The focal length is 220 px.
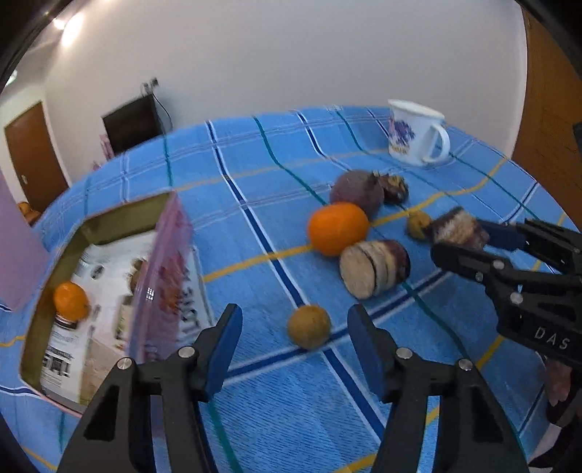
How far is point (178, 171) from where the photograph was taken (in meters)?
0.280

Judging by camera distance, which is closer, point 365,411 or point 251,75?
point 365,411

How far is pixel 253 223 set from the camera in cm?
20.6

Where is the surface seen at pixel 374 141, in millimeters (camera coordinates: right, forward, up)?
(147, 356, 200)

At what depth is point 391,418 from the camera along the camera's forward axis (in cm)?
4.7

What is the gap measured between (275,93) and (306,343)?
4.515ft

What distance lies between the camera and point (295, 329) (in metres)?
0.120

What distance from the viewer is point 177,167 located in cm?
28.1

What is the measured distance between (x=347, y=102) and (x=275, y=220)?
1.186 meters

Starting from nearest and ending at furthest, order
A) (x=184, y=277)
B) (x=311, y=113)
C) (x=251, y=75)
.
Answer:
(x=184, y=277)
(x=311, y=113)
(x=251, y=75)

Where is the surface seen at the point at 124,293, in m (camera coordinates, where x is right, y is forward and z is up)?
(-0.151, 0.156, -0.038)

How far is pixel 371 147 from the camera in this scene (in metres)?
0.352

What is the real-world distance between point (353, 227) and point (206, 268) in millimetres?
120

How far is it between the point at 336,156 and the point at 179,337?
31.6cm

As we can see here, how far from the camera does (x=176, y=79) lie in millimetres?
1069

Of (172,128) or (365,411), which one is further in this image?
(172,128)

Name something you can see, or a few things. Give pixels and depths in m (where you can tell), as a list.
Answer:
- small orange (71, 300)
- open pink tin (167, 262): 0.144 m
- small tan round fruit (309, 326): 0.119 m

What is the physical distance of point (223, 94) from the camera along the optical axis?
1.133 meters
